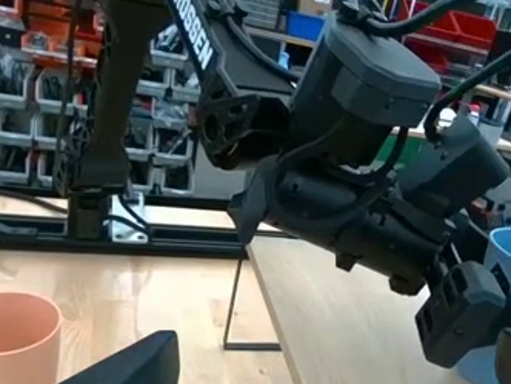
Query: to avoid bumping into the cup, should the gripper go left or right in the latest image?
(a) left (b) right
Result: (b) right
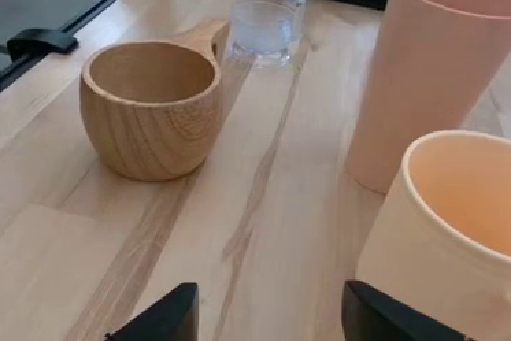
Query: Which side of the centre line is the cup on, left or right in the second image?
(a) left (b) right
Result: (b) right
